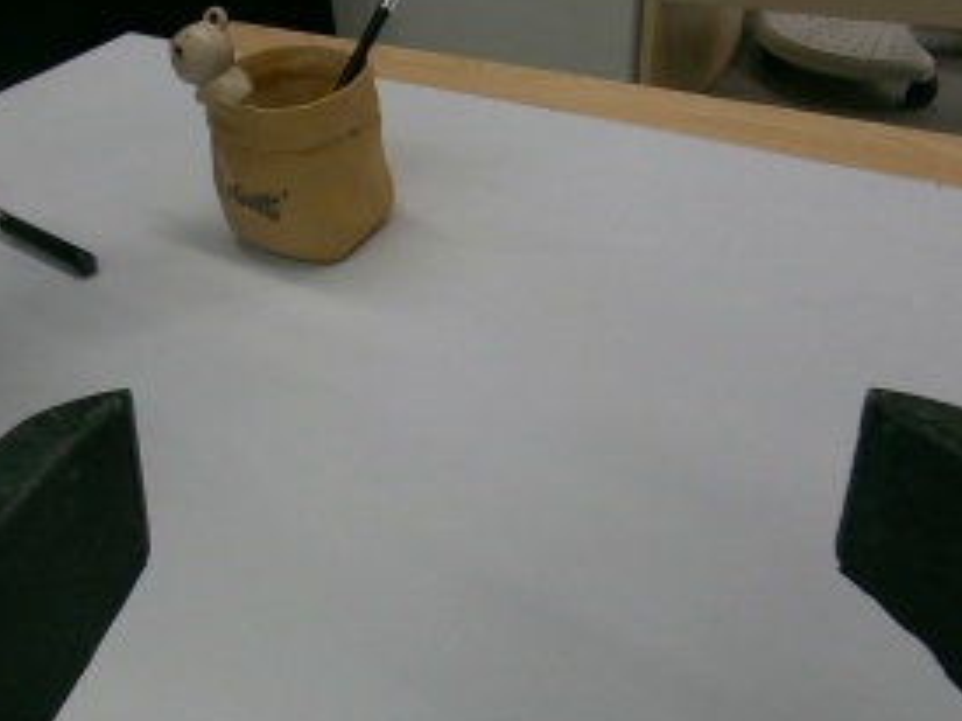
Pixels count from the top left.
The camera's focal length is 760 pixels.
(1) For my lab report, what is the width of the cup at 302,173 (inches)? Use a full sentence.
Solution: From the image, the width of the cup at 302,173 is estimated at 2.9 inches.
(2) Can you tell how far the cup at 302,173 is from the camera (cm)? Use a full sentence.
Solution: The cup at 302,173 sits 32.5 centimetres from the camera.
